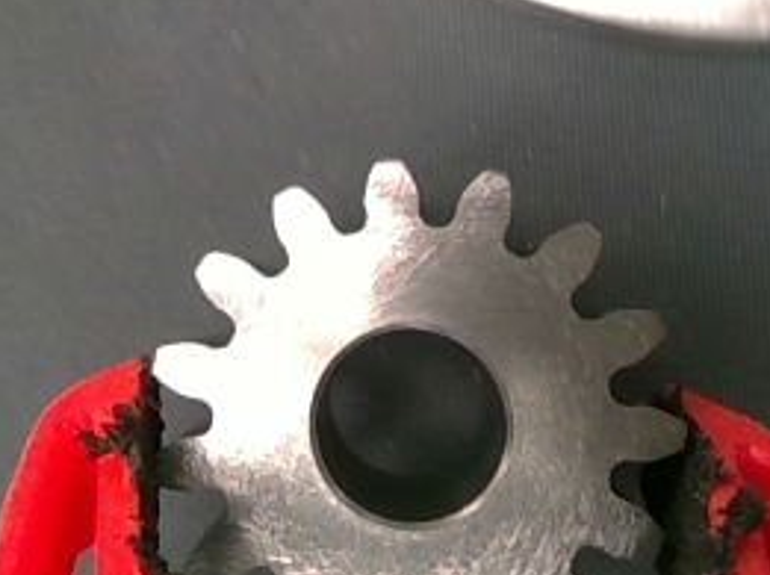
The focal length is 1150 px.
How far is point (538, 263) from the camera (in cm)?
9.3
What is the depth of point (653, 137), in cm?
12.4
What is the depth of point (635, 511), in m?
0.087
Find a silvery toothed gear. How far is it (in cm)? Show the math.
Pixel: (396, 573)
Opposite edges: (189, 486), (609, 390)
Span in pixels = √((609 - 189)² + (486 - 390)²) = 431 px
Real span ≈ 3.3 cm
Distance = focal length × real span / span in pixels = 1150 × 3.3 / 431 = 8.8 cm
